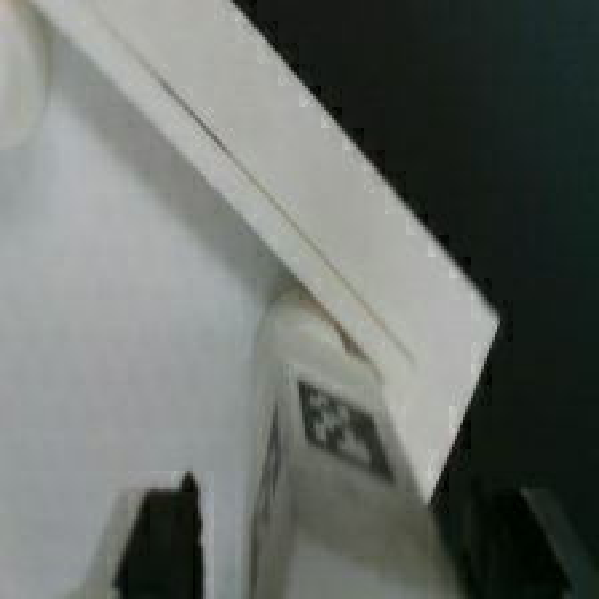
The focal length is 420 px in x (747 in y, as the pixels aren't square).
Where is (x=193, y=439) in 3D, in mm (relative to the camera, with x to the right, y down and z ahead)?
(-41, 31, 158)

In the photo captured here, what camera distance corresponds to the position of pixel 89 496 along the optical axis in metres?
0.16

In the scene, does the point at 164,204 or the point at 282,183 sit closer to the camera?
the point at 282,183

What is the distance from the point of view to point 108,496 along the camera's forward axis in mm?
158

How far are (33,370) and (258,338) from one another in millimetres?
79

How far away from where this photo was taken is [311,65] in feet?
0.48

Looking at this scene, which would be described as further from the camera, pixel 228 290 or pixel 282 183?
pixel 228 290

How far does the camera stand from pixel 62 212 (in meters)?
0.14

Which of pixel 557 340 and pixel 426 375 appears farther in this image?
pixel 557 340

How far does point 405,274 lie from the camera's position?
0.424 feet

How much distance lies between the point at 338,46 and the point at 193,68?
54 mm

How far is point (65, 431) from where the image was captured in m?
0.15

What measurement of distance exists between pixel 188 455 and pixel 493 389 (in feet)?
0.39

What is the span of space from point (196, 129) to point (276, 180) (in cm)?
2.3

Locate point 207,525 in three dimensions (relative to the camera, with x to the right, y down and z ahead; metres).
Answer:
(-0.037, 0.050, 0.163)

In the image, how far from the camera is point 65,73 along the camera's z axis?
0.14 metres

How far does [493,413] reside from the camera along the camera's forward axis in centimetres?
17.1

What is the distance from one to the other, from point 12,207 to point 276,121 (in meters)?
0.09

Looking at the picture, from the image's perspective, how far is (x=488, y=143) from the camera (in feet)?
0.51

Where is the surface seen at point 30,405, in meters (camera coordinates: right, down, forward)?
(-0.097, 0.022, 0.150)

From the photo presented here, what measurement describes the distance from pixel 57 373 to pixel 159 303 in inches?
1.50
